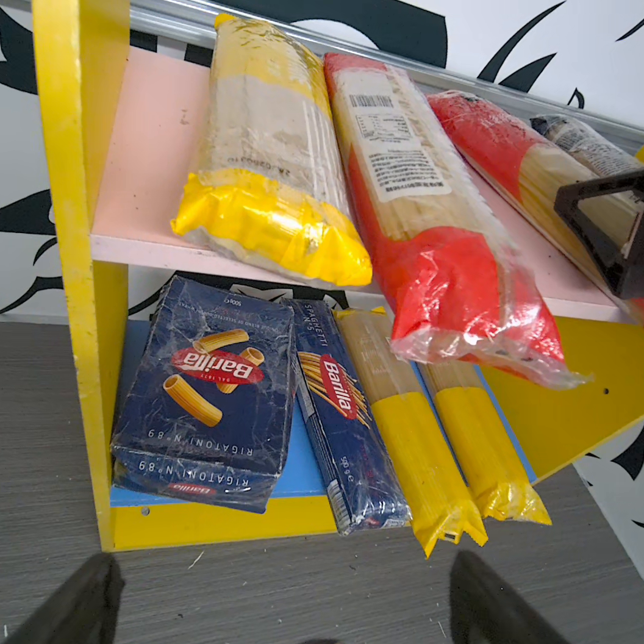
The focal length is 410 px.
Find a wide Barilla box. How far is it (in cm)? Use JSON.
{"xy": [205, 417], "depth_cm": 35.7}
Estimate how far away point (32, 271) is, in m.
0.59
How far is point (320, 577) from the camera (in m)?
0.50
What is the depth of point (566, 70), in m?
0.52
